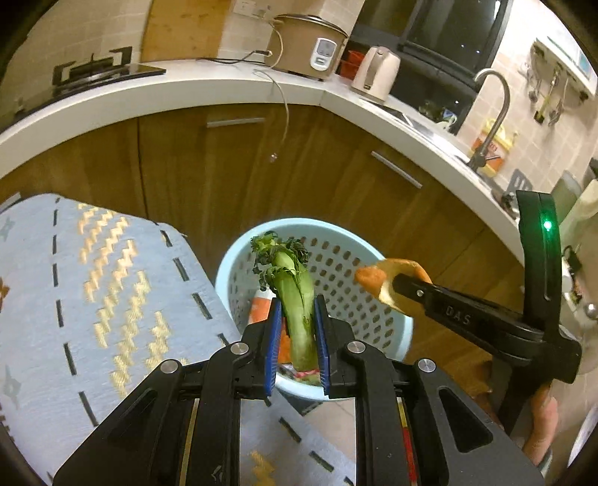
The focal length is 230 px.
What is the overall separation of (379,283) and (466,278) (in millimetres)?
437

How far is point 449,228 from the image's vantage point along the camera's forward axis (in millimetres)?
449

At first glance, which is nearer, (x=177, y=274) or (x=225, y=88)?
(x=177, y=274)

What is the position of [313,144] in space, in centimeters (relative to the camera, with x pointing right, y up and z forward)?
(4.1, 29.6, 61.2)

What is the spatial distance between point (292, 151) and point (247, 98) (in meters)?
0.264

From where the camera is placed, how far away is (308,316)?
110mm

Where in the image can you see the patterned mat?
[93,284]

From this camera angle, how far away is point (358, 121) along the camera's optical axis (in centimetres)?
47.8

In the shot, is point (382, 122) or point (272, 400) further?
point (382, 122)

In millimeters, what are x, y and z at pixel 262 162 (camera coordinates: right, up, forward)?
(-94, 223, 566)

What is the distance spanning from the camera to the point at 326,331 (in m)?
0.089

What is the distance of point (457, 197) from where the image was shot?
0.407 metres

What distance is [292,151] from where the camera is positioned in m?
0.619

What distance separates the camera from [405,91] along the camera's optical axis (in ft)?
2.684

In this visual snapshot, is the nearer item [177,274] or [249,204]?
[177,274]

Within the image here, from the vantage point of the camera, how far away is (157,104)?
0.248 m

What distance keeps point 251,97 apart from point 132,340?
43.7 cm

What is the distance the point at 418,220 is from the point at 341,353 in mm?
516
